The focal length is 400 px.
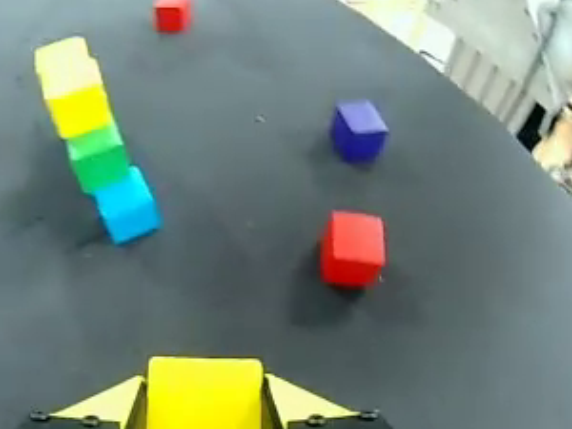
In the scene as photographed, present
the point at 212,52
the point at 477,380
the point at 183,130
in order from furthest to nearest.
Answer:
the point at 212,52
the point at 183,130
the point at 477,380

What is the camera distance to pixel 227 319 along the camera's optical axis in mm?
218

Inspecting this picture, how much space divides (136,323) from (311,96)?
233 mm

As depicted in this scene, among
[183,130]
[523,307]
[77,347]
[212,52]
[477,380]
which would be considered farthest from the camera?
[212,52]

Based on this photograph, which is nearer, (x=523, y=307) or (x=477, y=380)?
(x=477, y=380)

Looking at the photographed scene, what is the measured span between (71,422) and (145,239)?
0.174m

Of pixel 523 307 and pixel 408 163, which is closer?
pixel 523 307

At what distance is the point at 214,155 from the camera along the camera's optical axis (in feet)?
0.933

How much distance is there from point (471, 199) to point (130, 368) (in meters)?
0.269

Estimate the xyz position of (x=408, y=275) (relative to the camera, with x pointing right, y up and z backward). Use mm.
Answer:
(80, -38, -249)

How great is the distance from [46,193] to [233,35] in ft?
0.809

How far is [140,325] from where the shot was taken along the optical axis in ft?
0.682

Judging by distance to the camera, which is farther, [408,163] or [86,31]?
[86,31]

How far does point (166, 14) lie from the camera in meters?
0.359

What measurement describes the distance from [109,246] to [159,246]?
0.105 ft

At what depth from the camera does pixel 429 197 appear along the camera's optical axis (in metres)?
0.289

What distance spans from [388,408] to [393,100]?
26.0 centimetres

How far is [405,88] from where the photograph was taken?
1.191ft

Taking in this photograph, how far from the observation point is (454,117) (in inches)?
13.80

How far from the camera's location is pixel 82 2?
16.23 inches

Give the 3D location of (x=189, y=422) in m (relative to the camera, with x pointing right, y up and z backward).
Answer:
(-0.025, -0.059, -0.101)

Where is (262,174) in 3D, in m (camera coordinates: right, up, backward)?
(-0.016, 0.028, -0.279)

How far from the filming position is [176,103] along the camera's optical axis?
31.2cm
